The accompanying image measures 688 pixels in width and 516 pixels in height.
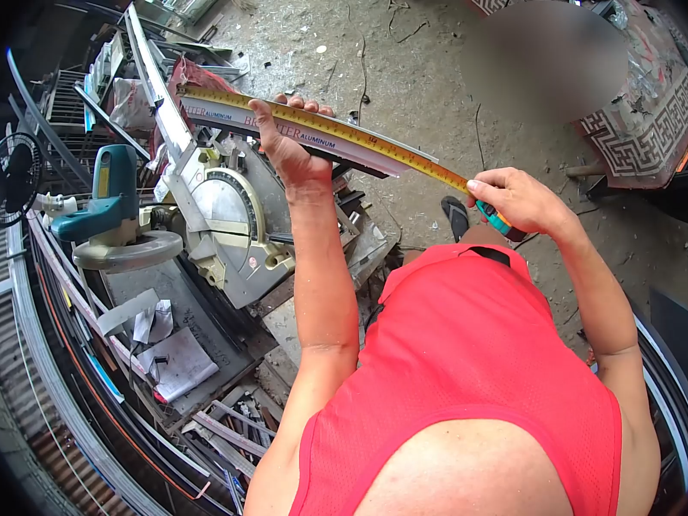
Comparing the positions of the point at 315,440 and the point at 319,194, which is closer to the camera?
the point at 315,440

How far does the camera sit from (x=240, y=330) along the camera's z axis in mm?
741

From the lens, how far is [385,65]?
1133mm

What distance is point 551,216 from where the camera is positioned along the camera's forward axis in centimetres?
21.3

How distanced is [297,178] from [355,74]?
1.290 metres

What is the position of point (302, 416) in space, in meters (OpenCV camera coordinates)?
(-0.045, 0.165, 0.237)

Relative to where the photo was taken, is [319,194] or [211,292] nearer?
[319,194]

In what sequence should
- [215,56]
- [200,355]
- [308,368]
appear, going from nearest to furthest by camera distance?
[308,368] < [200,355] < [215,56]

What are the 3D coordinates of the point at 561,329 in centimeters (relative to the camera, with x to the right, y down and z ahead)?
(133.0, 44.6, 115.6)

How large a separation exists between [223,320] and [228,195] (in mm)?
383

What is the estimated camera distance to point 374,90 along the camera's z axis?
1192 mm

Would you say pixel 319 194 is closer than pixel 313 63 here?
Yes

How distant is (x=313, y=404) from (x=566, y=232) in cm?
32.7

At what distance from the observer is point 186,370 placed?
58.4 cm

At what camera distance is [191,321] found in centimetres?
71.1

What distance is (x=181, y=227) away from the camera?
0.670m

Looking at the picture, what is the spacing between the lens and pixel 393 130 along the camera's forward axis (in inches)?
48.13

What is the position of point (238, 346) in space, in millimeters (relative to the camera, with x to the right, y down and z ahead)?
(-333, 276, 745)

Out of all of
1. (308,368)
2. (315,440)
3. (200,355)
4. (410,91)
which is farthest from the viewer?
(410,91)

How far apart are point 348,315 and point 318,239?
0.360 ft

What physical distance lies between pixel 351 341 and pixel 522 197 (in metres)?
0.290

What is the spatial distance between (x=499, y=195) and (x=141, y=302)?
0.819 m

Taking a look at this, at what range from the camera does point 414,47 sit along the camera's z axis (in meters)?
1.048
